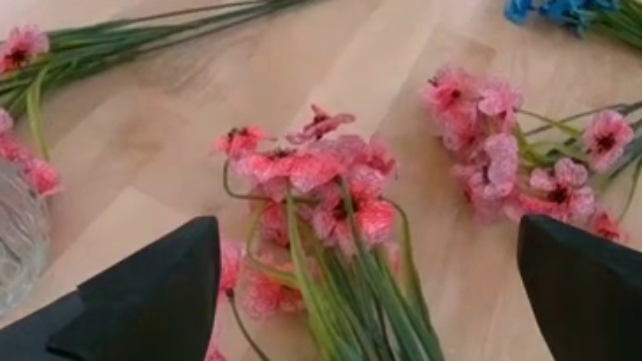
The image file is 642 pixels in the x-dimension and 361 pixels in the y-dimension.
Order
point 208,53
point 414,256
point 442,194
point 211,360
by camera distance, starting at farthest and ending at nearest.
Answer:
point 208,53 → point 442,194 → point 414,256 → point 211,360

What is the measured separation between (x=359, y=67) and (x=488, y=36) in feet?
0.399

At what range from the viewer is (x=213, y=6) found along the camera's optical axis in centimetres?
39.2

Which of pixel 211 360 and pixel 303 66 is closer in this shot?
pixel 211 360

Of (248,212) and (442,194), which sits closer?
(248,212)

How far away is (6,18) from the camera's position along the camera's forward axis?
343mm

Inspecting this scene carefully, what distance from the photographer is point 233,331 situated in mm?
248

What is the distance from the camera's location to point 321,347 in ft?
0.765

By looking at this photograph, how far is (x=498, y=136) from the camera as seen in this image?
0.917 feet

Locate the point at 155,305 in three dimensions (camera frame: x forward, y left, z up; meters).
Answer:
(0.078, 0.023, -0.017)

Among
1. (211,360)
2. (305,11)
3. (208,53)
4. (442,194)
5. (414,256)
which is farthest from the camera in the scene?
(305,11)

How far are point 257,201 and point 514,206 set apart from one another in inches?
4.98

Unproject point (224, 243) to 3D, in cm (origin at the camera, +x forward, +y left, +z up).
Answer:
(25.8, 4.4, -2.8)

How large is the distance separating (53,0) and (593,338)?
1.242ft

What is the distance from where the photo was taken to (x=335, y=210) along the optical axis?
24.6cm

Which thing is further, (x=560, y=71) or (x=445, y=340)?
(x=560, y=71)

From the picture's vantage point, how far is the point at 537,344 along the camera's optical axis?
27.4 centimetres

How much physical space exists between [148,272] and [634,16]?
1.601ft

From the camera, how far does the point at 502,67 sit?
1.353 ft

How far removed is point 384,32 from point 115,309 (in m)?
0.371

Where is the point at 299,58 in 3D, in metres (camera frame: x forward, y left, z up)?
(0.374, 0.014, 0.081)

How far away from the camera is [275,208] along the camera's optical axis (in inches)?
10.32

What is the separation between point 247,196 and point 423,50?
20.4 cm
